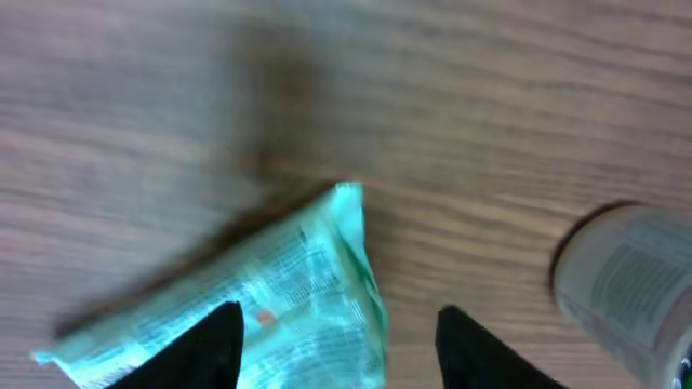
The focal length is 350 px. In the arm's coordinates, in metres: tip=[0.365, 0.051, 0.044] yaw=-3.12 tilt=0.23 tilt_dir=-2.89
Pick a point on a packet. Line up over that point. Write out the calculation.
Packet: pixel (270, 313)
Going straight down, the gripper lands at: (320, 252)
Error right in the picture ~ -0.020 m
Error up in the picture ~ -0.025 m
Picture right, in the arm's axes = (cos(yaw), sin(yaw)) = (cos(-3.12), sin(-3.12)) = (-1.000, -0.022)
Picture up, in the arm's axes = (-sin(yaw), cos(yaw)) = (0.022, -1.000)
Move = error right * picture right + error up * picture up = -0.020 * (-1.000, -0.022) + (-0.025) * (0.022, -1.000) = (0.019, 0.025) m
Target = tip + move = (0.365, 0.051) + (0.019, 0.025) = (0.384, 0.076) m
Length of the move = sqrt(0.019**2 + 0.025**2) = 0.031 m
Already lined up (within 0.02 m)? 0.031 >= 0.02, so no
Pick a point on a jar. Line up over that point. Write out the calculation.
Jar: pixel (639, 287)
Going straight down, the gripper lands at: (320, 252)
Error right in the picture ~ 0.119 m
Error up in the picture ~ -0.016 m
Picture right, in the arm's axes = (cos(yaw), sin(yaw)) = (cos(-3.12), sin(-3.12)) = (-1.000, -0.022)
Picture up, in the arm's axes = (-sin(yaw), cos(yaw)) = (0.022, -1.000)
Move = error right * picture right + error up * picture up = 0.119 * (-1.000, -0.022) + (-0.016) * (0.022, -1.000) = (-0.119, 0.013) m
Target = tip + move = (0.365, 0.051) + (-0.119, 0.013) = (0.246, 0.064) m
Length of the move = sqrt((-0.119)**2 + 0.013**2) = 0.120 m
Already lined up (within 0.02 m)? 0.120 >= 0.02, so no
